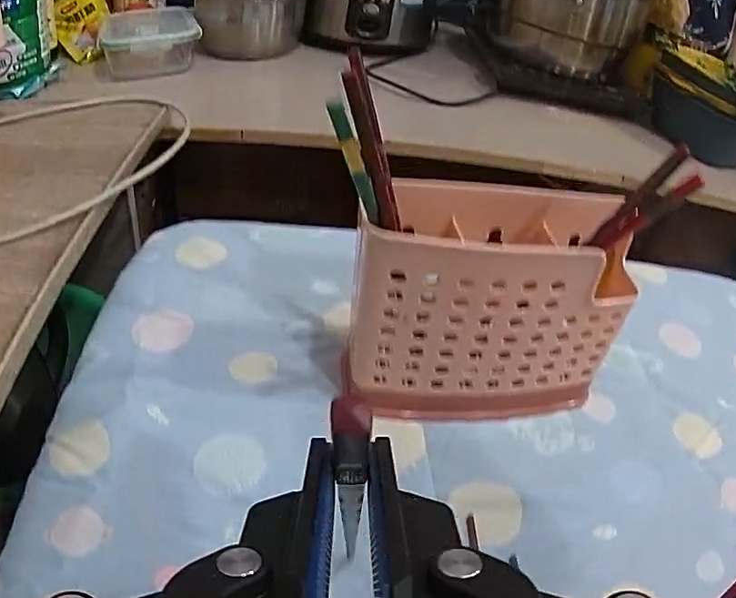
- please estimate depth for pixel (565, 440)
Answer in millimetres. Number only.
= 371
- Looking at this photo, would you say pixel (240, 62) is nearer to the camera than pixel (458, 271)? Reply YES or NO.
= NO.
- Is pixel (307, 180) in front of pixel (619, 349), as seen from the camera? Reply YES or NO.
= NO.
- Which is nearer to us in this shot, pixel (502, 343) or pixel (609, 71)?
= pixel (502, 343)
